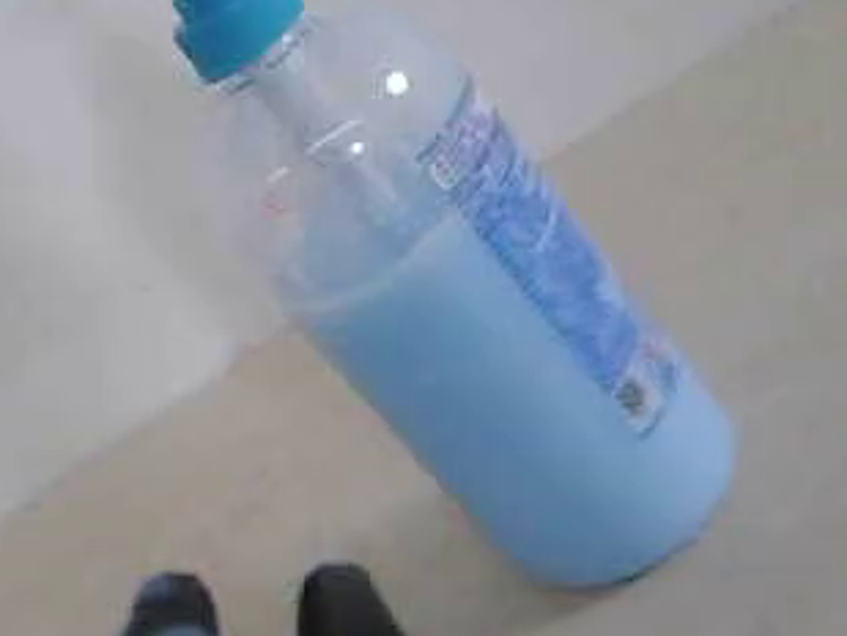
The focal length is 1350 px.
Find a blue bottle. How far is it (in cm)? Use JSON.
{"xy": [434, 264], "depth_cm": 36.0}
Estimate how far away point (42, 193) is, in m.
0.687
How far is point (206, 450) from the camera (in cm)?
71.2
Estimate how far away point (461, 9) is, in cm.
63.4
